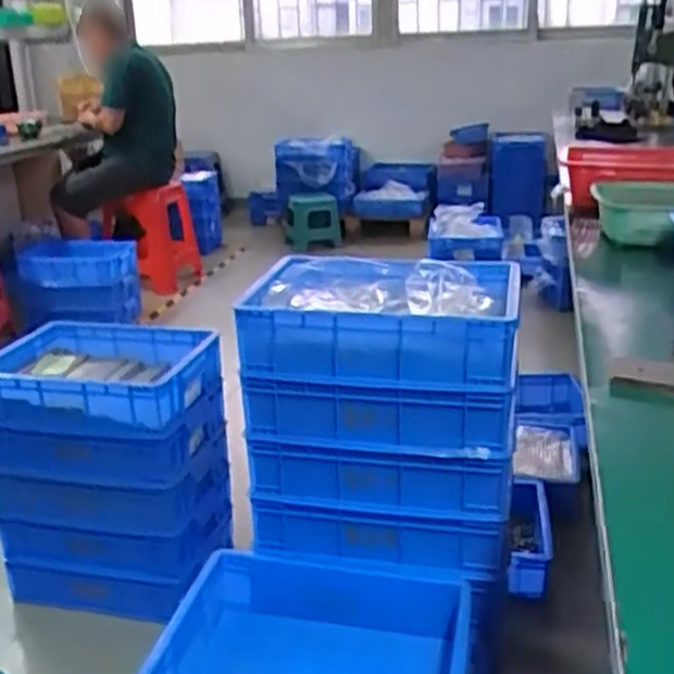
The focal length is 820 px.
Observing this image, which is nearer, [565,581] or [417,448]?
[417,448]

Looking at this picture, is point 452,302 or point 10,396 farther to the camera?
point 10,396

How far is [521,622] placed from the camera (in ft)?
5.081

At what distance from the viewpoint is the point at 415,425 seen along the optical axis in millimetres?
1182

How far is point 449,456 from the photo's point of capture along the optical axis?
1186 mm

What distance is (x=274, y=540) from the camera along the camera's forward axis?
1291 mm

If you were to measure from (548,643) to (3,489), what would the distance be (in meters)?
1.053

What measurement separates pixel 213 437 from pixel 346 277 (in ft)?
1.723

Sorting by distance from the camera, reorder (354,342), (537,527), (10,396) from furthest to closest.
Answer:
1. (537,527)
2. (10,396)
3. (354,342)

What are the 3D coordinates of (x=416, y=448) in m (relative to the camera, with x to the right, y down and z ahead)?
(0.116, 0.162, 1.194)

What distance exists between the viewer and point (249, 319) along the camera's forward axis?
1182 mm

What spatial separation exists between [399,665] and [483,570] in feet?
0.641

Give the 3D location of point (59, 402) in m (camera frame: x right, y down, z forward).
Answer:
(-0.504, 0.119, 1.486)

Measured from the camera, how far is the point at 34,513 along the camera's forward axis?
158.2 cm

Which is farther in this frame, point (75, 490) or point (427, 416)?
point (75, 490)

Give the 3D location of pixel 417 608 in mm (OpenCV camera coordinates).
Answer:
(123, 411, 1251)

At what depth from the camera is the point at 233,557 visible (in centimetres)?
129.6

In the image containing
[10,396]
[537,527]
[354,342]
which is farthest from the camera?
[537,527]

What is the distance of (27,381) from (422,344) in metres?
0.757

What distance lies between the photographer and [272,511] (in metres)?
1.282

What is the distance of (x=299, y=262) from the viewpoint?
1.363m

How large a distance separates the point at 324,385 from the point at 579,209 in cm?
73.7

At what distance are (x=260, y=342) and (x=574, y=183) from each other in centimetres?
80.0
